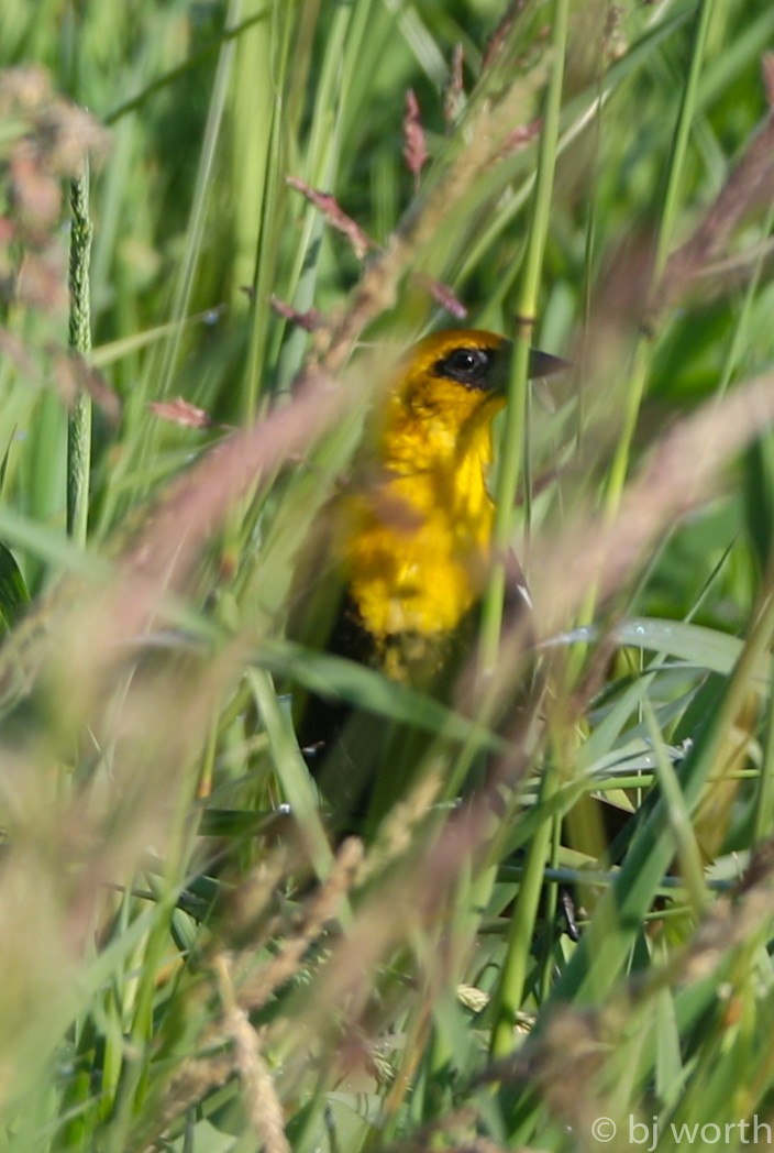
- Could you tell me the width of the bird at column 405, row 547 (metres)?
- It measures about 0.066 m.
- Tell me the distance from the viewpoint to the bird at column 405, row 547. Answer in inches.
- Roughly 29.4 in from the viewpoint.
